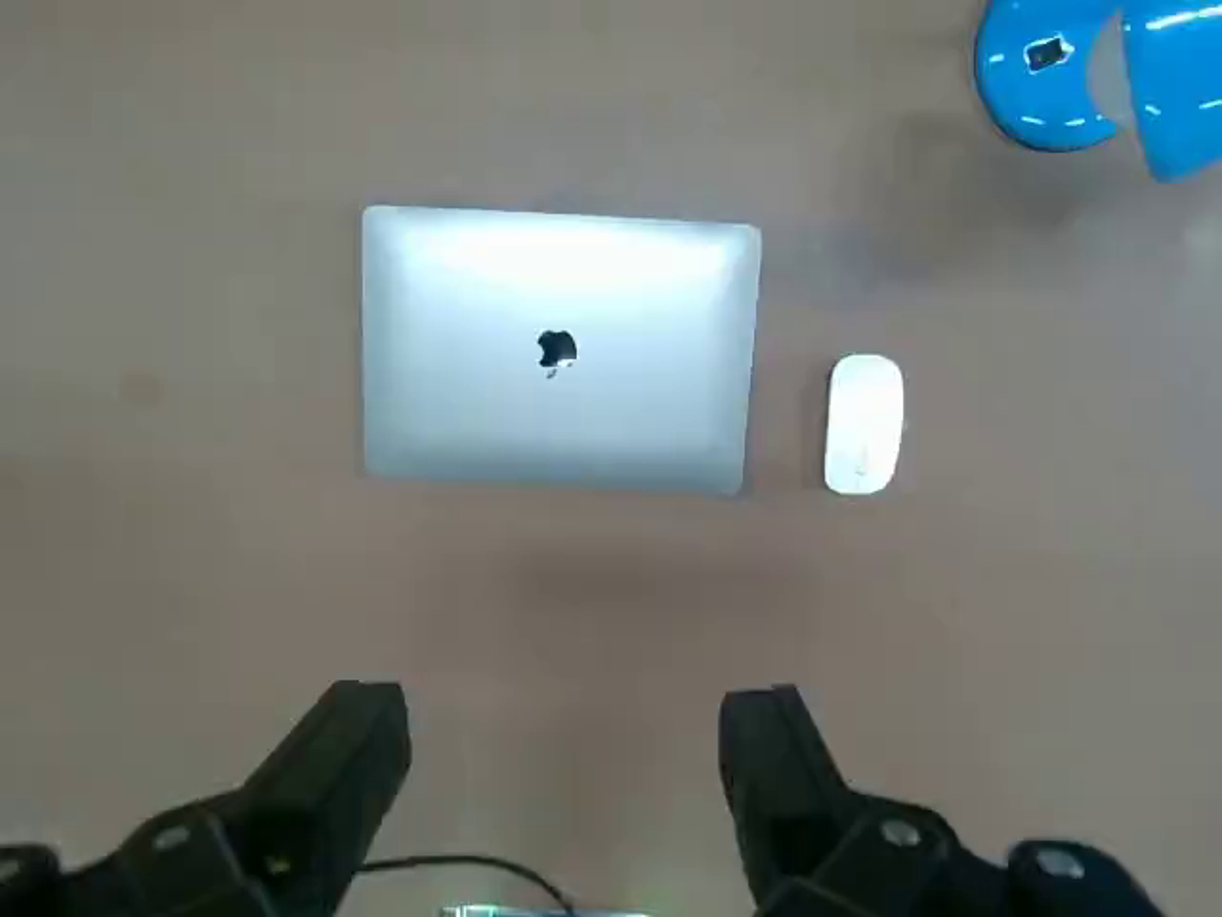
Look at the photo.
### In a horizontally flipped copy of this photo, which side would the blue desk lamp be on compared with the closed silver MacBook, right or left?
Left

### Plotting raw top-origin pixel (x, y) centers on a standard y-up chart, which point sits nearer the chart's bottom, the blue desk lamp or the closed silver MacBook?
The blue desk lamp

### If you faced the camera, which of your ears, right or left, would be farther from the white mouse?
Right

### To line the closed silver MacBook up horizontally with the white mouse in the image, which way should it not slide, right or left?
Left

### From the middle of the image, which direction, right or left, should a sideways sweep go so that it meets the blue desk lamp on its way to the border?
Right

